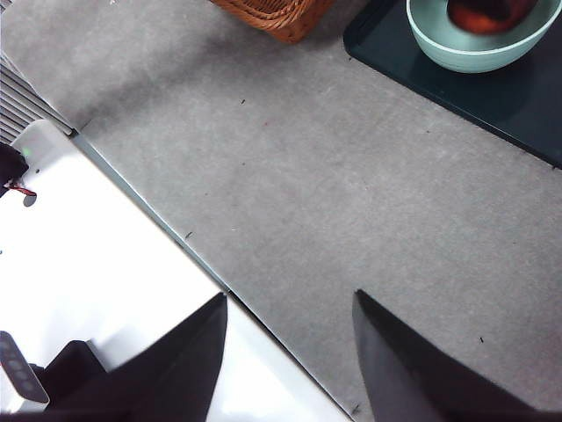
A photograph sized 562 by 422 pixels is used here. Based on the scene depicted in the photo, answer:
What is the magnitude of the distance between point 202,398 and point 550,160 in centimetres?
33.1

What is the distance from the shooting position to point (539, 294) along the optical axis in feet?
0.954

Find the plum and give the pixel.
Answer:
(486, 13)

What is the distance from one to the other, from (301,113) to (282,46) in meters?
0.096

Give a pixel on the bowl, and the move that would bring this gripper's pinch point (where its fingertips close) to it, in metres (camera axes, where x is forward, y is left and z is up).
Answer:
(478,40), offset (0.250, -0.177, 0.189)

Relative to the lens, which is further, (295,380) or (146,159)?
(146,159)

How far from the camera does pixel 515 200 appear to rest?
0.318m

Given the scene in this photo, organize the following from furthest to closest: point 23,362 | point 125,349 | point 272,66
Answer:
point 272,66, point 125,349, point 23,362

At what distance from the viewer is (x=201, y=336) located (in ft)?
0.311

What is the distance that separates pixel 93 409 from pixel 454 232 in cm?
30.7

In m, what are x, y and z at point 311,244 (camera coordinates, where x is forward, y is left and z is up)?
(0.355, -0.021, -0.031)

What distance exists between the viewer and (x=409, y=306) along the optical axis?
0.314 m

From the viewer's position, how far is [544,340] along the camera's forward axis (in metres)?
0.280

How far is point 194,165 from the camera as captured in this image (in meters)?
0.425

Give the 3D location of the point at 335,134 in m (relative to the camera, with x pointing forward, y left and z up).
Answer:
(0.387, -0.047, 0.073)

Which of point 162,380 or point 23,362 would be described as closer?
point 162,380

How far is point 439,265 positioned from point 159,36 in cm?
43.8

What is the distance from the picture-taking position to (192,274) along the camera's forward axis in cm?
37.9

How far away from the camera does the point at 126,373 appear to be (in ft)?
0.256
